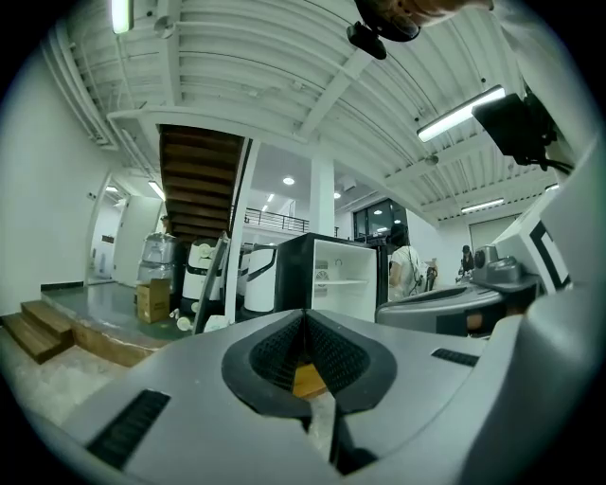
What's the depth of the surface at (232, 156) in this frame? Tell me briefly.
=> 2.55 m.
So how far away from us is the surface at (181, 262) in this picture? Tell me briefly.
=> Depth: 2.34 m.
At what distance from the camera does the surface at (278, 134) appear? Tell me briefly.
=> Roughly 2.11 m from the viewpoint.
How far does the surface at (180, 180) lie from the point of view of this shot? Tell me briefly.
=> Roughly 2.53 m.
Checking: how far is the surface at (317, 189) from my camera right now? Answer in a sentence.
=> The surface at (317, 189) sits about 2.33 m away.
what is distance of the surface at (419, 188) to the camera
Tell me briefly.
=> 3.66 m or so.
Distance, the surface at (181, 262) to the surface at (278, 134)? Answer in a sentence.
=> It's about 3.08 m.
